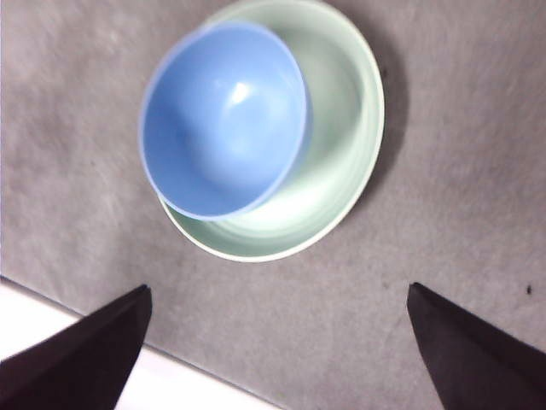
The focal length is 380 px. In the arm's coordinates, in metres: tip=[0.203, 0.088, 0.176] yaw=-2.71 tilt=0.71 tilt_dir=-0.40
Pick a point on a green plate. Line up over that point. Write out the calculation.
Green plate: at (334, 57)
Going straight down, the gripper lands at: (396, 275)
Offset right in the image: about -0.039 m
Offset up in the image: about 0.160 m
Image right, in the arm's axes = (cos(yaw), sin(yaw)) = (cos(-2.71), sin(-2.71)) = (-0.908, -0.418)
Image up, in the arm's axes = (-sin(yaw), cos(yaw)) = (0.418, -0.908)
Move = offset right * image right + offset up * image up = -0.039 * (-0.908, -0.418) + 0.160 * (0.418, -0.908) = (0.102, -0.129) m
Goal = tip + move = (0.203, 0.088) + (0.102, -0.129) = (0.305, -0.041) m
Length of the move = sqrt(0.102^2 + (-0.129)^2) = 0.164 m
Already lined up (within 0.02 m)? 0.164 >= 0.02, so no
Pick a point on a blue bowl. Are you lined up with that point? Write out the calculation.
Blue bowl: at (226, 113)
Going straight down, the gripper lands at: (396, 275)
Offset right in the image: about -0.133 m
Offset up in the image: about 0.130 m
Image right, in the arm's axes = (cos(yaw), sin(yaw)) = (cos(-2.71), sin(-2.71)) = (-0.908, -0.418)
Image up, in the arm's axes = (-sin(yaw), cos(yaw)) = (0.418, -0.908)
Move = offset right * image right + offset up * image up = -0.133 * (-0.908, -0.418) + 0.130 * (0.418, -0.908) = (0.175, -0.062) m
Goal = tip + move = (0.203, 0.088) + (0.175, -0.062) = (0.378, 0.026) m
Length of the move = sqrt(0.175^2 + (-0.062)^2) = 0.186 m
Lined up (within 0.02 m)? 0.186 >= 0.02, so no
